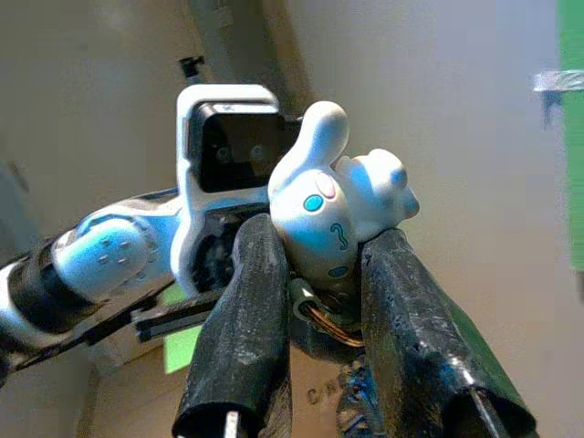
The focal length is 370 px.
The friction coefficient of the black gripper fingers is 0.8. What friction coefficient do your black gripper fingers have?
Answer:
0.8
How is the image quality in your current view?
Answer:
Somewhat grainy, with a bluish tint in places
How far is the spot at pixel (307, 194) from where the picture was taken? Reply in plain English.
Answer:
The distance between the lens and the spot at pixel (307, 194) is 89 millimeters.
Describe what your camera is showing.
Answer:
Two black gripper fingers hold a small white object with coloured markings, with a white and black robot arm beside it and a plain pale surface behind.
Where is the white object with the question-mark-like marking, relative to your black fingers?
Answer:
Between their tips
